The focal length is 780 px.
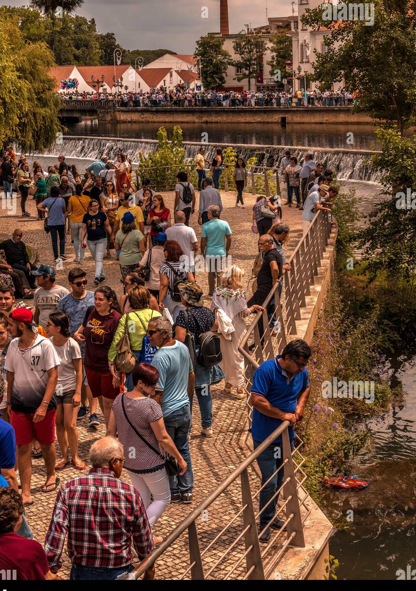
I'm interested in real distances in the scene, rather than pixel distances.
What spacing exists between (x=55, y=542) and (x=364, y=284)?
46.5ft

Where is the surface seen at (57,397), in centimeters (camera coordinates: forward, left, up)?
(696, 134, -90)

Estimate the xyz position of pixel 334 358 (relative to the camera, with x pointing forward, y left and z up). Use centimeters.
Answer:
(1265, -205, -101)

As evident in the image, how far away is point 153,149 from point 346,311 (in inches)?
959

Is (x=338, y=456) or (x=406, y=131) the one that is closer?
(x=338, y=456)

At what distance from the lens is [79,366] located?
6.95m

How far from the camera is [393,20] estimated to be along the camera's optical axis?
2013 cm

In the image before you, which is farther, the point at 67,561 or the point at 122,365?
the point at 122,365

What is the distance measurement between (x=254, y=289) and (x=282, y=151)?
25.6m

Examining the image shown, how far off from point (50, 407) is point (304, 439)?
3454mm

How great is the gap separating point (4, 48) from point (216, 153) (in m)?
6.43

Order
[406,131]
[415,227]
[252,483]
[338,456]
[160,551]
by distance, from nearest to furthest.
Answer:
[160,551] < [252,483] < [338,456] < [415,227] < [406,131]

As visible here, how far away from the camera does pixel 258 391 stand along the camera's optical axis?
573 cm

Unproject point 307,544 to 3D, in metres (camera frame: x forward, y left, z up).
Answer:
(5.89, -0.75, -1.86)

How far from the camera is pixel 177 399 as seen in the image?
20.3 feet

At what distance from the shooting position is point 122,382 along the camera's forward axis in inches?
292

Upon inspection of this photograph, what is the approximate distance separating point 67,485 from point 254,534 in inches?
52.6

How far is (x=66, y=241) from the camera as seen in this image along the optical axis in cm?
1741

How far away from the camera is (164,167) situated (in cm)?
2313

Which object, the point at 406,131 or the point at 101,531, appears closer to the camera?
the point at 101,531

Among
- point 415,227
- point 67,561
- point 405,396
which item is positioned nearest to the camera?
point 67,561

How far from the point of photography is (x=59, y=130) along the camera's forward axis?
93.6ft

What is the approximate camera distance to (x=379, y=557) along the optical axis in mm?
8389
